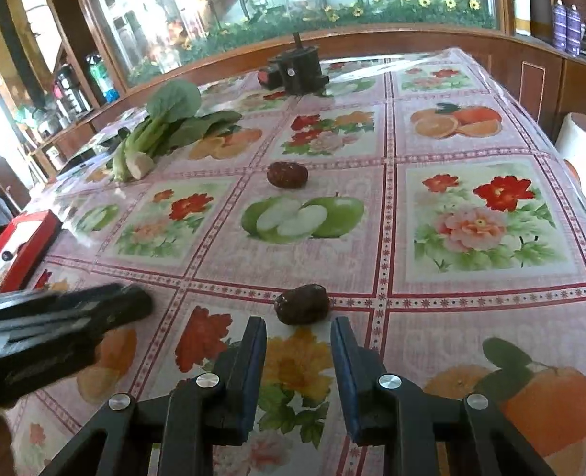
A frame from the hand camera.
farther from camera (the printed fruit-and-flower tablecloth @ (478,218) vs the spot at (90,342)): the printed fruit-and-flower tablecloth @ (478,218)
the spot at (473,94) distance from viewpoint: 24.6 centimeters
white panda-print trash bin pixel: not in view
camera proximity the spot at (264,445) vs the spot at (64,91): the spot at (264,445)
